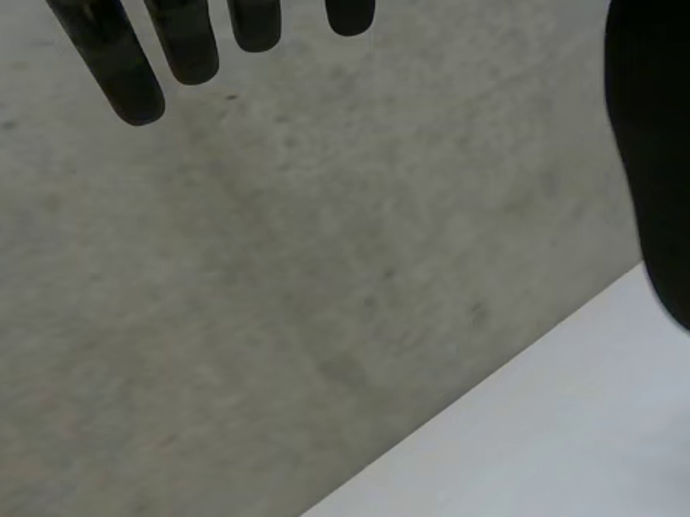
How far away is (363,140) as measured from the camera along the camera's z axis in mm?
690

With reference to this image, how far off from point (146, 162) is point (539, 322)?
50.0 centimetres

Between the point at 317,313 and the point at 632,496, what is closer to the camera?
the point at 632,496

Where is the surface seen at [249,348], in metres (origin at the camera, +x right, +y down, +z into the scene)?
(-0.100, 0.095, 0.627)

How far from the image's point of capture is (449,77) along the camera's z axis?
734 mm

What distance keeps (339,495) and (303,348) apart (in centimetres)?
15.7

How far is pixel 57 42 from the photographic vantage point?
1.972 feet

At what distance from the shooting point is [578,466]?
1.393 feet

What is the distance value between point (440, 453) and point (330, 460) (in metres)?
0.13

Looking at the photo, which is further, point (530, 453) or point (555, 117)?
point (555, 117)

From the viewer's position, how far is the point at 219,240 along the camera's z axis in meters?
0.63

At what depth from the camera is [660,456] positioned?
0.38 meters

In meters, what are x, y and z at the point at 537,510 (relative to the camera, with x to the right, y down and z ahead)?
(0.134, 0.175, 0.403)

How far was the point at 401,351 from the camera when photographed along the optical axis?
26.66 inches

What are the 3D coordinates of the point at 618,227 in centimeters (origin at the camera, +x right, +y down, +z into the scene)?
(37.4, -4.3, 78.8)

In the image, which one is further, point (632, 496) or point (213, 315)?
point (213, 315)

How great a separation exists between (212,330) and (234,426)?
102mm

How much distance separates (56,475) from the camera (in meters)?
0.56

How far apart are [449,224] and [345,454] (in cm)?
29.4

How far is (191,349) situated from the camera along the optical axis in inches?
24.00

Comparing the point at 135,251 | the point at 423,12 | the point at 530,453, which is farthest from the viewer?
the point at 423,12

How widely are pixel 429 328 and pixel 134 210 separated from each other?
0.35 m

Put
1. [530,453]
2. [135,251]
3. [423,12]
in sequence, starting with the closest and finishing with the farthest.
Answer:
[530,453], [135,251], [423,12]
